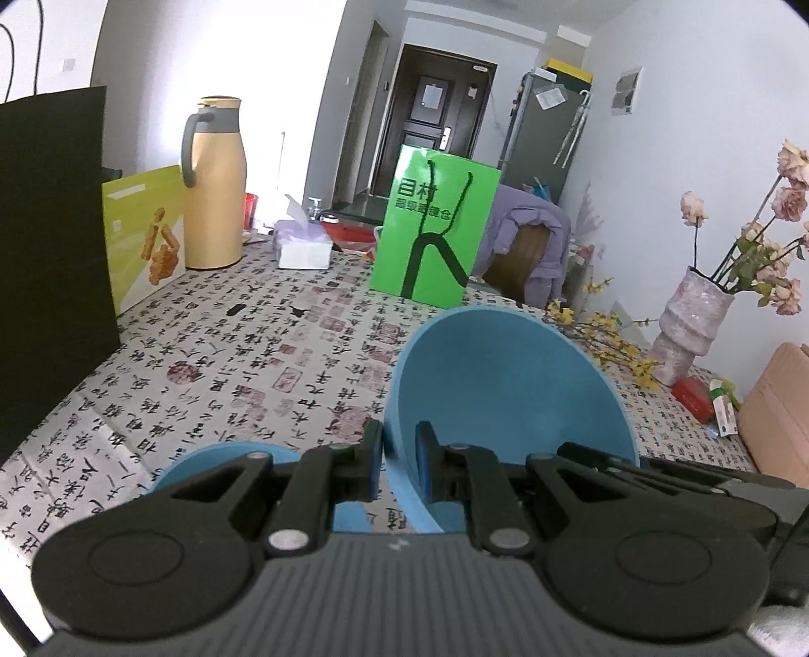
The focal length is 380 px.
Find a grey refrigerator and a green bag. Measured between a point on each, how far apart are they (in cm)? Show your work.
Grey refrigerator: pixel (537, 135), depth ~ 279.9 cm
Green bag: pixel (442, 197), depth ~ 63.7 cm
Difference across the image ~ 187.0 cm
Depth difference = 279.9 - 63.7 = 216.2 cm
Distance = sqrt(difference across the image**2 + depth difference**2) = sqrt(187.0**2 + 216.2**2) = 285.9 cm
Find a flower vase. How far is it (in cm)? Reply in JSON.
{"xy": [692, 318], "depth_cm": 61.5}
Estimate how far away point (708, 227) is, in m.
1.049
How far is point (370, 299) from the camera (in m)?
0.704
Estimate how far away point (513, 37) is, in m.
3.581
